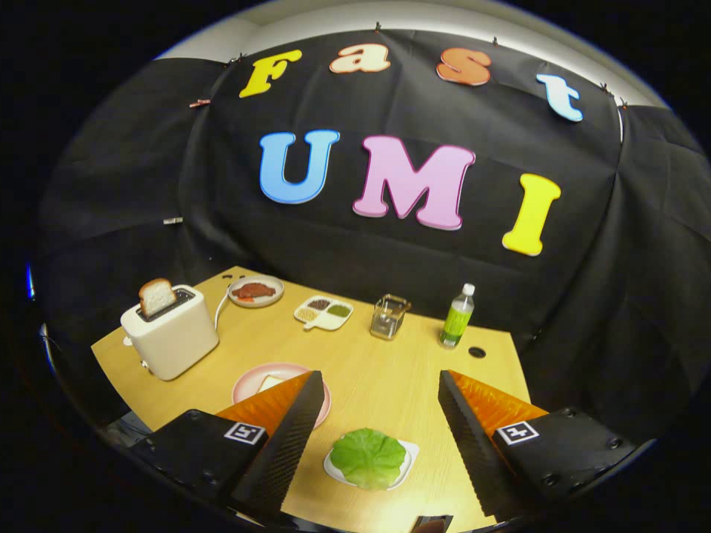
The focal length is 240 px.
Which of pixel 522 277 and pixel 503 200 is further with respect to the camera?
pixel 522 277

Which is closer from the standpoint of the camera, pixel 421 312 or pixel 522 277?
pixel 522 277

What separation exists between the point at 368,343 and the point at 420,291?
31.8 centimetres

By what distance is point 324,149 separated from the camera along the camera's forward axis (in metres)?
0.746

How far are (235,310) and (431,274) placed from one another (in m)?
0.668

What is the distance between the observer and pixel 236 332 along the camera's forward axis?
61.0cm

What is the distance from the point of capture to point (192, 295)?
47.2 cm

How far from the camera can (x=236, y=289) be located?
81.8cm

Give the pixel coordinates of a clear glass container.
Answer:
(389, 317)

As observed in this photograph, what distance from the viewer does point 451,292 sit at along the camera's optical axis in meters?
0.798

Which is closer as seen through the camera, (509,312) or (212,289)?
(509,312)

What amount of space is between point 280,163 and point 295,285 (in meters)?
0.553

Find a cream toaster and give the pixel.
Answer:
(171, 340)

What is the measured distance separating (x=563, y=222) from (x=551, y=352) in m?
0.586

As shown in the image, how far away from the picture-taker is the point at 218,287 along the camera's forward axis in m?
0.849

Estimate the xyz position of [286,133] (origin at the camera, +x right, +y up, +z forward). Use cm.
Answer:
(-27.5, 57.1, 76.3)

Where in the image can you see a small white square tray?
[409, 449]

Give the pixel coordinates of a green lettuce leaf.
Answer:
(369,457)

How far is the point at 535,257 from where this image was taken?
66.0 cm

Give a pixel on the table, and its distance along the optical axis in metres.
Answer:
(381, 370), 0.520 metres

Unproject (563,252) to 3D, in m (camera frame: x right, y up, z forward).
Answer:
(0.714, 0.069, 0.613)

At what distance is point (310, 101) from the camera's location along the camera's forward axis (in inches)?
27.35

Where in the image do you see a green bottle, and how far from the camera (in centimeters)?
(457,317), 56.6 centimeters
